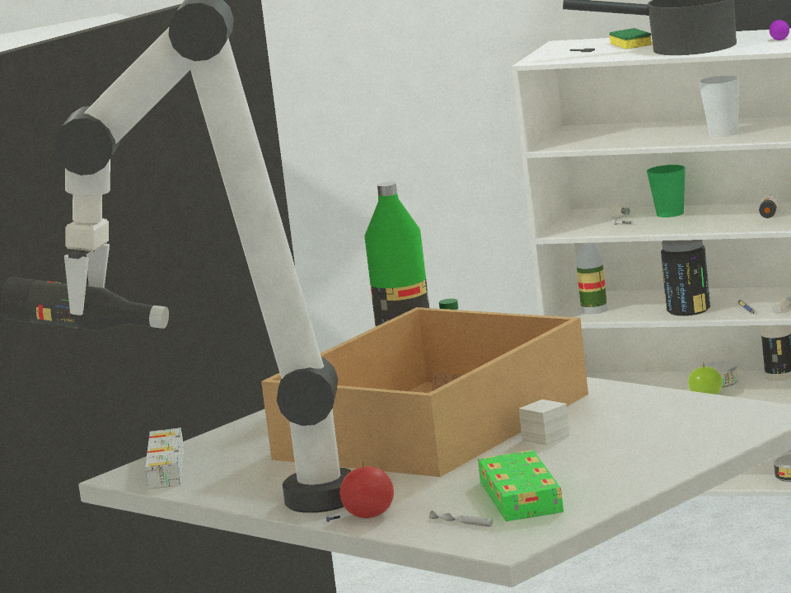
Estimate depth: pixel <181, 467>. About 458 cm.
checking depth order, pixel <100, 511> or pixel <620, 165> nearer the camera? Pixel <100, 511>.
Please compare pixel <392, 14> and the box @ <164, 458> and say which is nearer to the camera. The box @ <164, 458>.
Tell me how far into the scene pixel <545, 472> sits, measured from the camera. About 426 cm.
